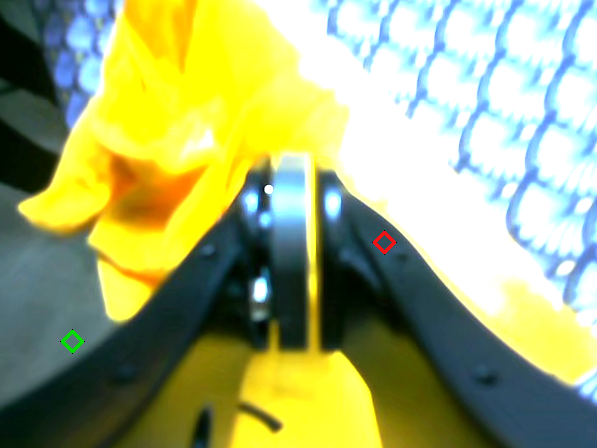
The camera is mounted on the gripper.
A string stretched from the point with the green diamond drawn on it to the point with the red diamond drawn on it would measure 130.5 cm.
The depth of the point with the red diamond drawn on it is 8.7 cm.
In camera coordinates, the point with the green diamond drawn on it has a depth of 121.0 cm.
